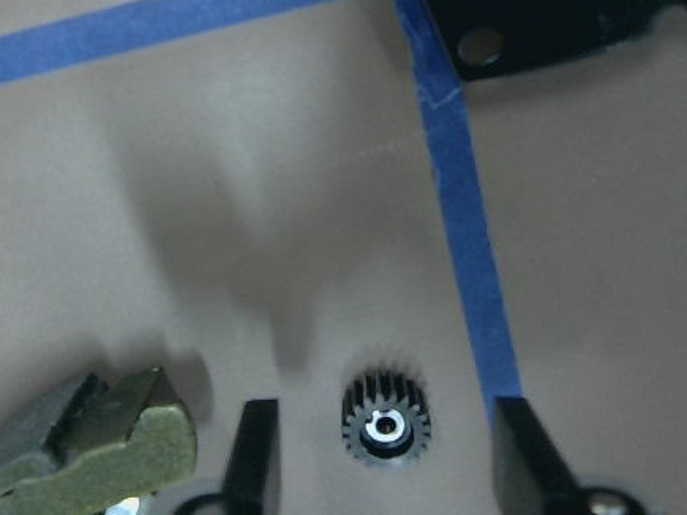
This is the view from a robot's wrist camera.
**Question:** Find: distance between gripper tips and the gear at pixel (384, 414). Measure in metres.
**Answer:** 0.017 m

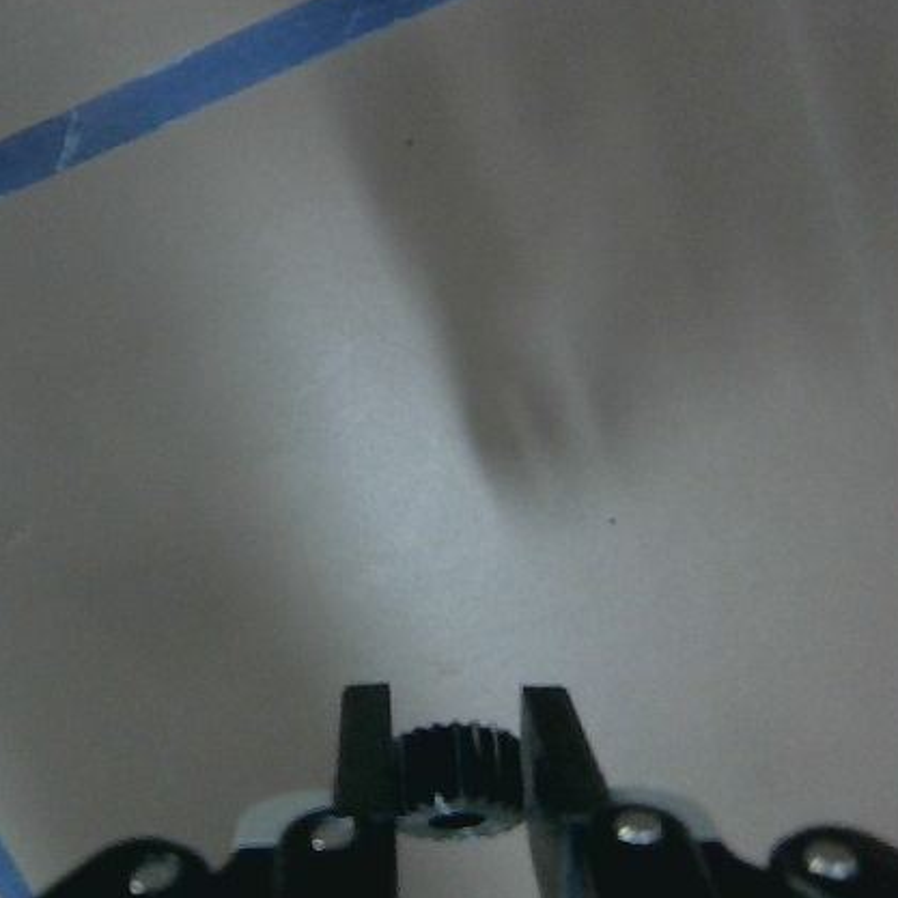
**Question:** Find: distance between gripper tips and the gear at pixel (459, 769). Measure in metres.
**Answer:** 0.018 m

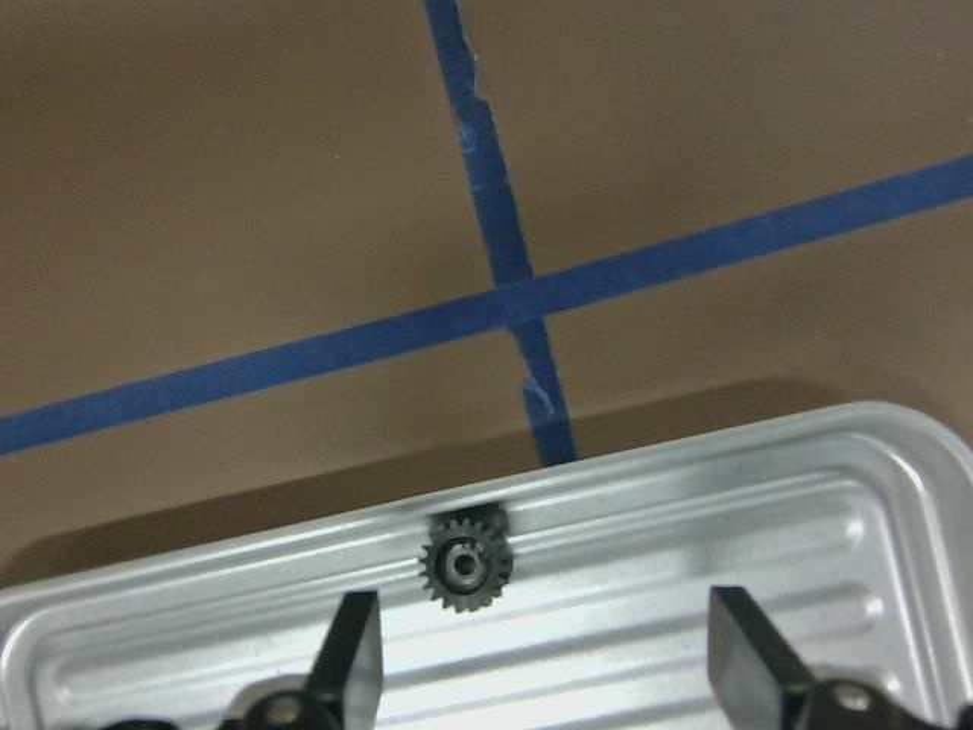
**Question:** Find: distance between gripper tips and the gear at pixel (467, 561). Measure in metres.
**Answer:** 0.023 m

